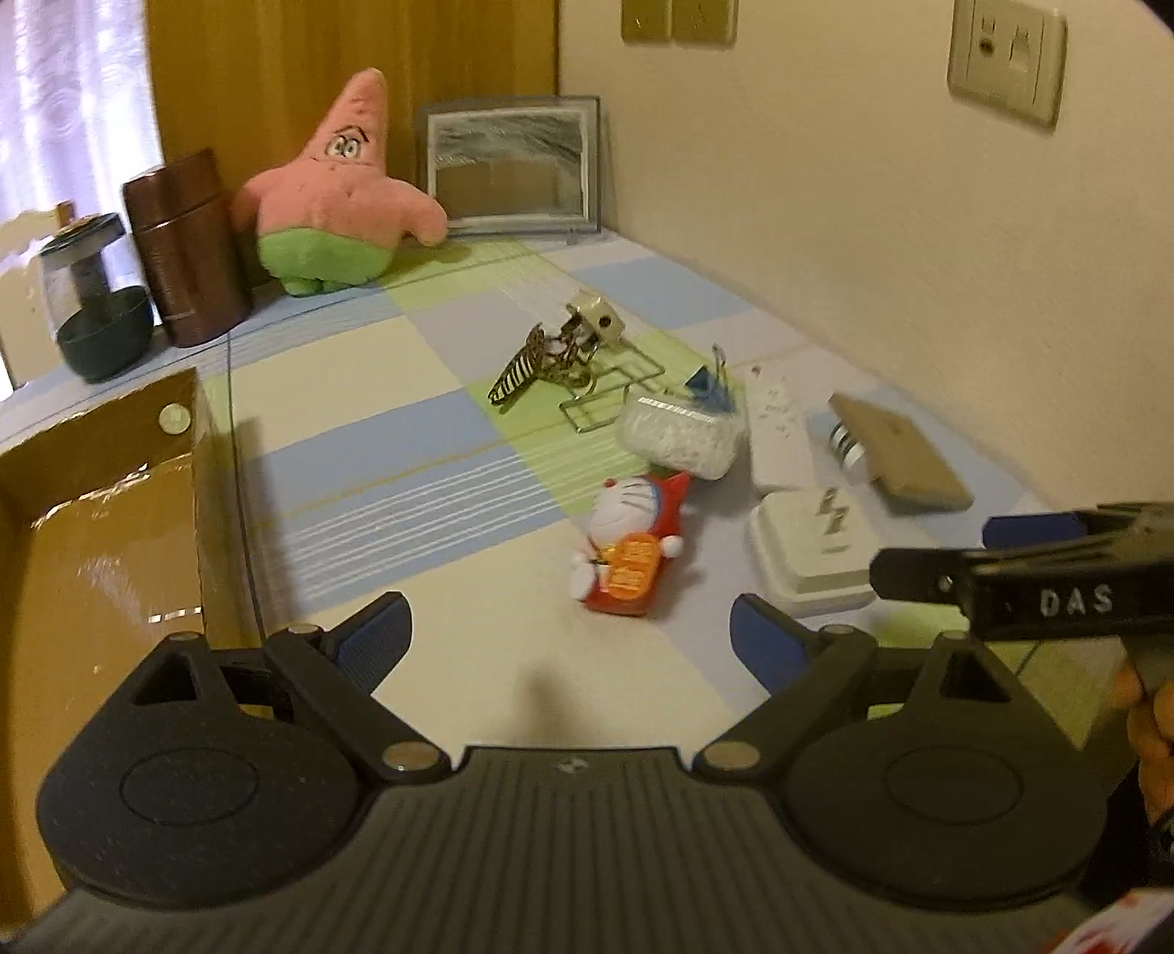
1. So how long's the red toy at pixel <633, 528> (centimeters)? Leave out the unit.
6.5
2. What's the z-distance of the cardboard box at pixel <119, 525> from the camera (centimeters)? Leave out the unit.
27.3
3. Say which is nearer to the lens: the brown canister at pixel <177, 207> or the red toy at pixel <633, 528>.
red toy
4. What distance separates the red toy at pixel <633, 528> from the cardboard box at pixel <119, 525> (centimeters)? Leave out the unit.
33.1
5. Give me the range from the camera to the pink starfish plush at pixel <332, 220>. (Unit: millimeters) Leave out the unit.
449
